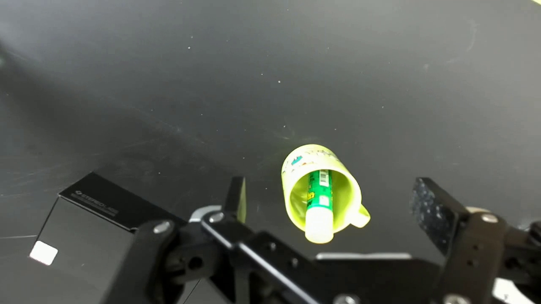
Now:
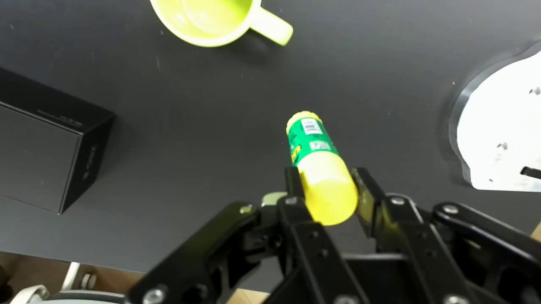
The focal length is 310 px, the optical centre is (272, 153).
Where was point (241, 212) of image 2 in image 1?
on the gripper
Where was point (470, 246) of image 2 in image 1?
on the gripper
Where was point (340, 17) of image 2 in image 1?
[397, 193]
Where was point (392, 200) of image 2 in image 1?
on the gripper
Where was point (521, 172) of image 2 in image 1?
out of view
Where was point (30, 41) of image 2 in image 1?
[169, 184]
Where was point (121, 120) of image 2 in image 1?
hidden
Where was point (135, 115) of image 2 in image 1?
hidden
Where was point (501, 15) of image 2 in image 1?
[512, 206]
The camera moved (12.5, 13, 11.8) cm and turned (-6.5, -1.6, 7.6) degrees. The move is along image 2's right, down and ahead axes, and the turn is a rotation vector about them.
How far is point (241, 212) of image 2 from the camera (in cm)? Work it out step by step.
Match in image 1: it moves with the camera, so can't triangulate
Depth by eye ≈ 11.7 cm
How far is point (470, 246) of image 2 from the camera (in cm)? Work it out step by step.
Match in image 1: it moves with the camera, so can't triangulate
Depth by eye ≈ 11.8 cm
